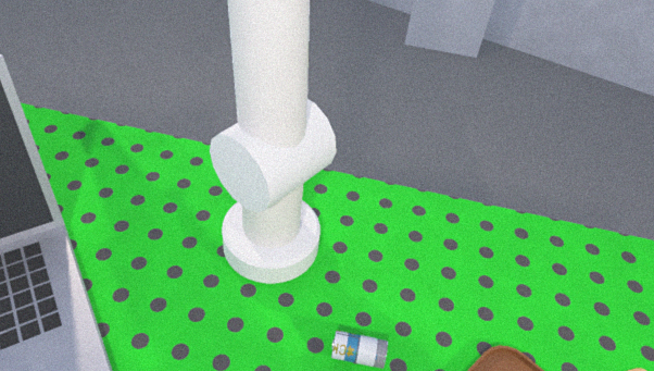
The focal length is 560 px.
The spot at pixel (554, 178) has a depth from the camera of 198.8 centimeters.
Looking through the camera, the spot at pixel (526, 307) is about 60.5 centimeters away.
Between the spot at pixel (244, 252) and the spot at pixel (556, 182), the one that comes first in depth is the spot at pixel (244, 252).
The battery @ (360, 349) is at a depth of 52.7 centimeters.
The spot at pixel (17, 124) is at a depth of 53.3 centimeters.
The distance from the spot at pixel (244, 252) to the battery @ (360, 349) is 15.1 centimeters.
